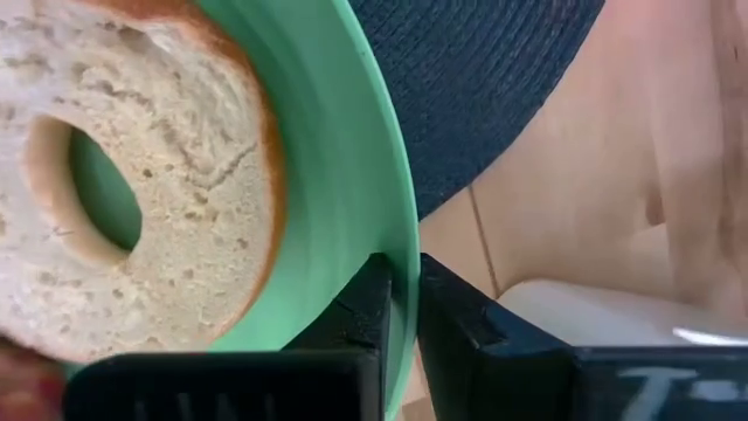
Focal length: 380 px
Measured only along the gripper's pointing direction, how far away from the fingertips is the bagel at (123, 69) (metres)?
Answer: 0.018 metres
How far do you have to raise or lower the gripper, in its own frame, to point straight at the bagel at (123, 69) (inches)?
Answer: Up by 2.2 inches
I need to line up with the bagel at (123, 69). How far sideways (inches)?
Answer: Left by 3.2 inches
